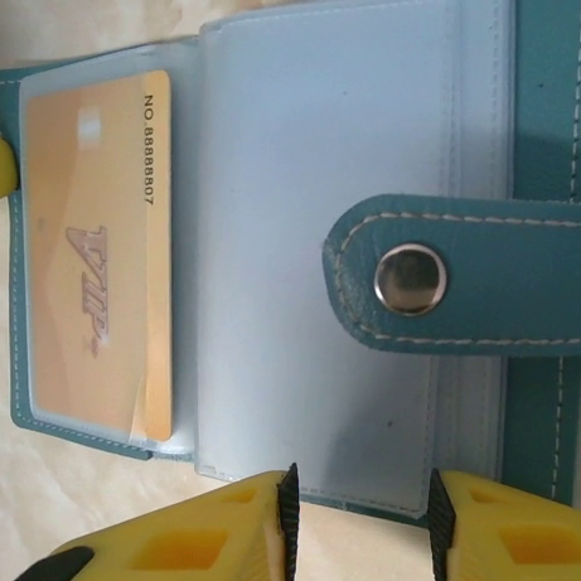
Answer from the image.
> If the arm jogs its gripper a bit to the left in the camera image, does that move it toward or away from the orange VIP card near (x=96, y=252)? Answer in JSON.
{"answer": "toward"}
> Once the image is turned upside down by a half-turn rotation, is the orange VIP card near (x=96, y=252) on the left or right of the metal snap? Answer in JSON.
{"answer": "right"}
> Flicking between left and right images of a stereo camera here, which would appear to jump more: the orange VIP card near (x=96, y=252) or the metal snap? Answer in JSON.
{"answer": "the metal snap"}
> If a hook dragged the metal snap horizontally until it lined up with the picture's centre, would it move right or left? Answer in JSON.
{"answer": "left"}
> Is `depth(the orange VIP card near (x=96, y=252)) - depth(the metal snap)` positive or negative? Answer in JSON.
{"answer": "positive"}
